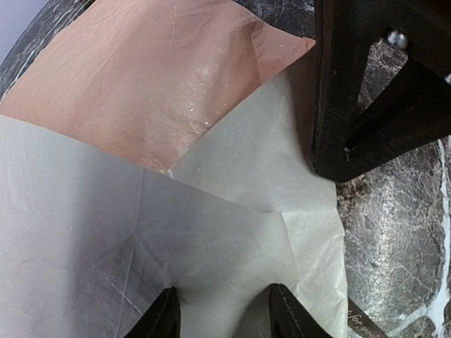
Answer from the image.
fingertip offset to the beige paper at (139,77) ... left by 6 centimeters, up by 8 centimeters, forward by 10 centimeters
